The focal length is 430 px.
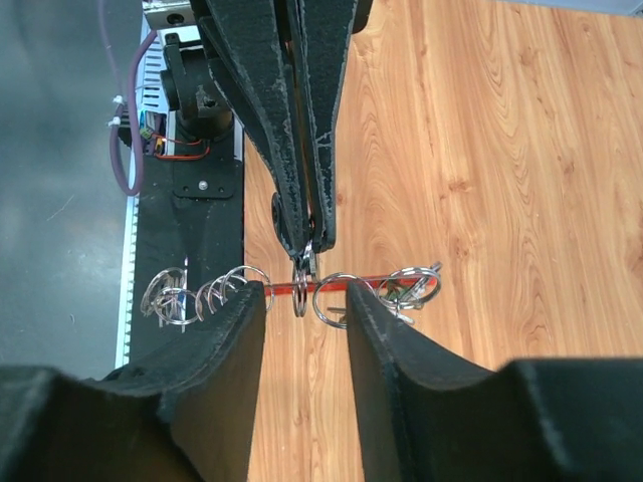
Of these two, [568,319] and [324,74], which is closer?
[324,74]

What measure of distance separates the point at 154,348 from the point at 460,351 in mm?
350

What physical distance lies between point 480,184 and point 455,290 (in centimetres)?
15.5

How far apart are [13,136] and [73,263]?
16.8cm

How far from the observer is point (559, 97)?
658mm

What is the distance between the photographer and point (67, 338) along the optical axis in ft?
1.420

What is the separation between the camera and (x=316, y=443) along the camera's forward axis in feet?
1.507

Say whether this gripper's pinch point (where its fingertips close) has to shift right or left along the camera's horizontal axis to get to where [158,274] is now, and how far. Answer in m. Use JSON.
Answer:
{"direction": "left", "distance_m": 0.167}

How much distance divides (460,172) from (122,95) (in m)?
0.444

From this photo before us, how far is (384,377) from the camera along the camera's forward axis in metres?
0.073

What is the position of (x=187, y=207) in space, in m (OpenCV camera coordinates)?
(-0.155, -0.039, 0.493)

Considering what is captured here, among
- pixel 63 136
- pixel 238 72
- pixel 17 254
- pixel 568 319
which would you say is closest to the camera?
pixel 238 72

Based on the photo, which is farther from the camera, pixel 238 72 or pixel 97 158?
pixel 97 158

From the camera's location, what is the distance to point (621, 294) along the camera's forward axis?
0.589 m

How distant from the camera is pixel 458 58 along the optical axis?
63.7cm

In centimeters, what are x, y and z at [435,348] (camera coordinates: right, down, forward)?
(2.3, 2.1, 8.6)

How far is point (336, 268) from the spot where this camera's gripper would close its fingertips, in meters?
0.366

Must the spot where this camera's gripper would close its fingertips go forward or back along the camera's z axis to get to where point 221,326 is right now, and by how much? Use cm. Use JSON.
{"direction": "back", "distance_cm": 5.1}

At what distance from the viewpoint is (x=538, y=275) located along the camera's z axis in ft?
1.867

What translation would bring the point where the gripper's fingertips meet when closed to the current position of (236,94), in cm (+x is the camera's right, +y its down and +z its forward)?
(-1.9, -6.8, 0.0)

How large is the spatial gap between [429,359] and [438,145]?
1.810ft

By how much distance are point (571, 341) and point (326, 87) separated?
0.568 m

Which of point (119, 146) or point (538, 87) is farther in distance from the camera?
point (538, 87)

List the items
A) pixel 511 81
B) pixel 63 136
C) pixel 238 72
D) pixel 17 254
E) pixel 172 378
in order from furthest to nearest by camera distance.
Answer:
pixel 511 81
pixel 63 136
pixel 17 254
pixel 238 72
pixel 172 378

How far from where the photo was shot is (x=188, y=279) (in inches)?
18.58

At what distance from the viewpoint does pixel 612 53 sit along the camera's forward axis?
70.7 centimetres

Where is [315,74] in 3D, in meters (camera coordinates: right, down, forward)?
(-0.001, -0.043, 0.112)
